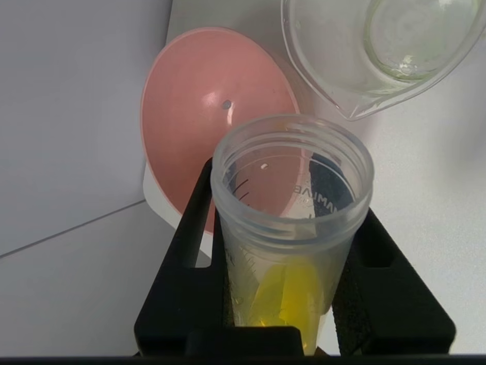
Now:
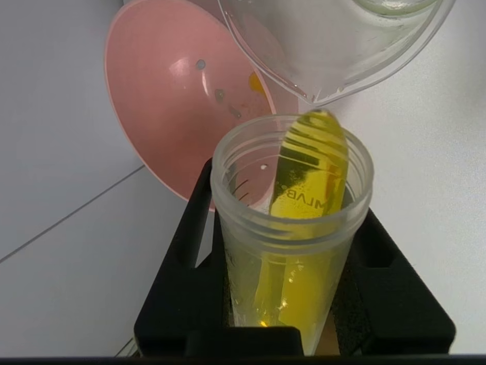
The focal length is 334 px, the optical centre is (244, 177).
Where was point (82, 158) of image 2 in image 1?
[89, 177]
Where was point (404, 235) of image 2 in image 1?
hidden
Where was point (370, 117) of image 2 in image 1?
[377, 168]
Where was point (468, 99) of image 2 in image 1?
[468, 157]
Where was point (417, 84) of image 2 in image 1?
[423, 140]
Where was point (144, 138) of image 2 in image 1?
[162, 160]
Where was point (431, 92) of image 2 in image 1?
[434, 149]
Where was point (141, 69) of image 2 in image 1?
[174, 96]
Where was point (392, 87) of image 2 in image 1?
[400, 141]
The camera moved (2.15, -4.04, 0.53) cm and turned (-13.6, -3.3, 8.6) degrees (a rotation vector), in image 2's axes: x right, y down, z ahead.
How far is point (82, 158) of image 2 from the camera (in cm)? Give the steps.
In image 1: (89, 177)
Lens distortion: small
Without the rotation = (89, 177) rotated by (13.6, 3.3, -8.6) degrees = (105, 120)
Parallax in y = 120 - 158 = -38 px
Pixels from centre = 120 - 177 = -57 px
Depth = (focal length × move down - pixels from centre × move ahead) / parallax = (334 × (-4.04) - (-57) × 0.53) / (-38) = (-1349.36 - (-30.21)) / (-38) = -1319.15 / (-38) = 34.7 cm
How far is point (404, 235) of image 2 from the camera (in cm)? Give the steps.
In image 1: hidden, so can't triangulate
Depth by eye ≈ 27.1 cm
